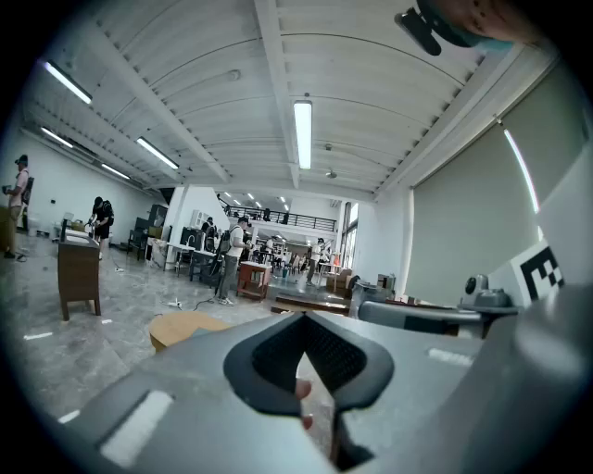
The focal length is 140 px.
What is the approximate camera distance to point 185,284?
2.451m

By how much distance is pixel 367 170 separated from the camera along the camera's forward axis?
2234 millimetres

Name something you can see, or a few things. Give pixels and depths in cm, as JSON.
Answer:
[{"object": "tan disc", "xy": [181, 327], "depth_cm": 67.0}]

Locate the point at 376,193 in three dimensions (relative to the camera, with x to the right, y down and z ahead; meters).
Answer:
(1.659, -1.028, 2.731)

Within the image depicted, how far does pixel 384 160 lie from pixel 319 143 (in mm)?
1078

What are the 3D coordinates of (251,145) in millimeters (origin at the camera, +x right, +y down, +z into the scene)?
(-849, -1671, 2091)

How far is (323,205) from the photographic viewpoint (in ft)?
16.717

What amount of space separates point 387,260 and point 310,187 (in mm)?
2173

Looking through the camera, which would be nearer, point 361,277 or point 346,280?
point 361,277

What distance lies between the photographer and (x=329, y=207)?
16.671ft

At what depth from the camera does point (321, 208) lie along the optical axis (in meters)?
5.082

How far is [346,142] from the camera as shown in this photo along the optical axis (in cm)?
173.0

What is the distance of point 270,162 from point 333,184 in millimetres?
1445

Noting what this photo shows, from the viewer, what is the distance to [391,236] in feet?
7.036

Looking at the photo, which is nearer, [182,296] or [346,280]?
[182,296]

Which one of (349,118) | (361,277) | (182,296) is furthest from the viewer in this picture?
(361,277)

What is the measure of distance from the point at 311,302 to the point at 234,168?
3381 mm

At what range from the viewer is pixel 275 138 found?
1.890 m
